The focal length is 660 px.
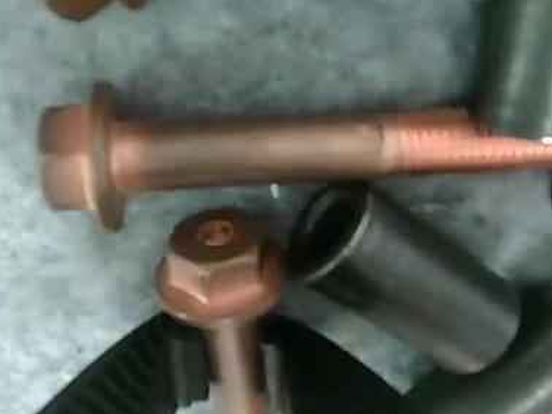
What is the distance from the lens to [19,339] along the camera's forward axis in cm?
12.0

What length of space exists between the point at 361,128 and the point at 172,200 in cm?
3.3

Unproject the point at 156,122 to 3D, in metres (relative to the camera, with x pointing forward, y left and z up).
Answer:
(0.090, 0.016, 0.012)

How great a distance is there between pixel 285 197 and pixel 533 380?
5.1 centimetres

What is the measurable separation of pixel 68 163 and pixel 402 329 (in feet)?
0.181

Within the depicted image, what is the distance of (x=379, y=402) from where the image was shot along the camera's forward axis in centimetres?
9.9

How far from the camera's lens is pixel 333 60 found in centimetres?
9.5

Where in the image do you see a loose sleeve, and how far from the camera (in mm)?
(407, 276), 97 mm

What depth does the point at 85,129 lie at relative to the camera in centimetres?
8.4

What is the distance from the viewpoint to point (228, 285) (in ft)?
0.300

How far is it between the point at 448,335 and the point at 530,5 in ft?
0.164

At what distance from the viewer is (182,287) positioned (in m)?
0.093

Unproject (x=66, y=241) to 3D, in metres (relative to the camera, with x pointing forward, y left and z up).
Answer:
(0.109, 0.035, -0.006)

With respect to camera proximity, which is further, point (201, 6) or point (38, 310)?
point (38, 310)

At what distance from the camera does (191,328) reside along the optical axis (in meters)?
0.109

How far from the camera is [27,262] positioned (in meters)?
0.111

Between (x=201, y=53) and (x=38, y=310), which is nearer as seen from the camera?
(x=201, y=53)

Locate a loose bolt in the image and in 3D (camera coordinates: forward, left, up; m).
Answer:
(284,143), at (0.091, -0.001, 0.009)

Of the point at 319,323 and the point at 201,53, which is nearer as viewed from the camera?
the point at 201,53
